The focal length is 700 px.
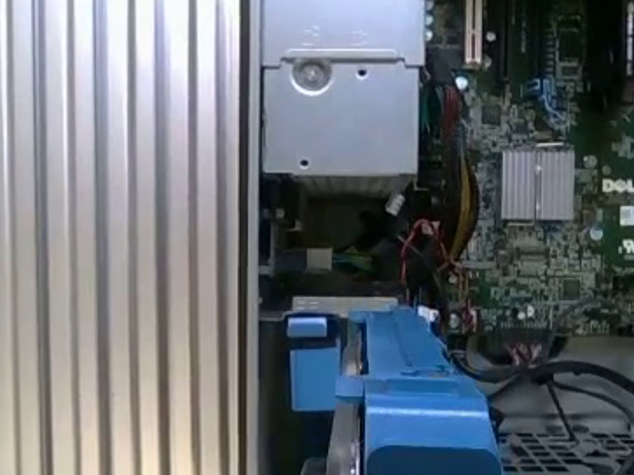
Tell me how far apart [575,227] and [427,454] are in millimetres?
354

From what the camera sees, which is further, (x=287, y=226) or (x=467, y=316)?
(x=467, y=316)

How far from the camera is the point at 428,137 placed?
1.322ft

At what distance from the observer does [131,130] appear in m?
0.451

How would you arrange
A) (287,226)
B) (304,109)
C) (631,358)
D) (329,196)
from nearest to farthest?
(304,109) < (287,226) < (329,196) < (631,358)

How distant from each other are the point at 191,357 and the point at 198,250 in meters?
0.069

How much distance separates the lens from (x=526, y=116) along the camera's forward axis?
423 mm

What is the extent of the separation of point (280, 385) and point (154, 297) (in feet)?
0.566

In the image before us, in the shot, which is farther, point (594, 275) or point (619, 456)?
point (594, 275)

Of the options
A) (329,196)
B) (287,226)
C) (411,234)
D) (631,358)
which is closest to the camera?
(287,226)

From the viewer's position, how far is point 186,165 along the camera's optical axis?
1.471ft

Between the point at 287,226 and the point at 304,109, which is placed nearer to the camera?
the point at 304,109

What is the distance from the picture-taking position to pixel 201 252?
447mm

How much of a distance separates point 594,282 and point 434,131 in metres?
0.140

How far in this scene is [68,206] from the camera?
44.9 centimetres

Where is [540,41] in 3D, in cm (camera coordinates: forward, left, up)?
(42.0, -13.5, 11.8)

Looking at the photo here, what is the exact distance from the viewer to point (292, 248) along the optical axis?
31.4cm

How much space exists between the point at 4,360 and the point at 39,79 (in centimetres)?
18.4

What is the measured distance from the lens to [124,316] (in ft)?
1.466

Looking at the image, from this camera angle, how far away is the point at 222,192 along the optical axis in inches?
17.68

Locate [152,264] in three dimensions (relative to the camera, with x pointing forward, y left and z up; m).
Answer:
(0.447, 0.105, -0.018)

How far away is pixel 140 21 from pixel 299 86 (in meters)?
0.215

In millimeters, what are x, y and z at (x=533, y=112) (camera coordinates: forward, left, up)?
(423, -132, 76)
